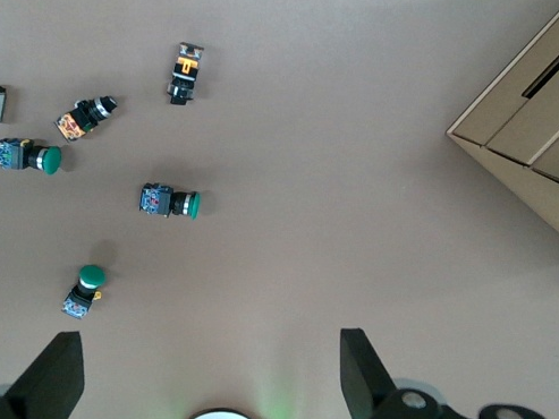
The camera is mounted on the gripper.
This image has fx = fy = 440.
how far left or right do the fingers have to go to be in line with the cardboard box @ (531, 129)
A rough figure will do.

Right by 322 mm.

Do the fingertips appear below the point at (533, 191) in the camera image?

Yes.

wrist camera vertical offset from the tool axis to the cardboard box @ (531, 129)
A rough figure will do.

Up by 75 mm.

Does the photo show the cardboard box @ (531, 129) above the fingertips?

Yes.

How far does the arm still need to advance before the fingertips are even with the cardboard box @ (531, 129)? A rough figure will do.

305 mm.

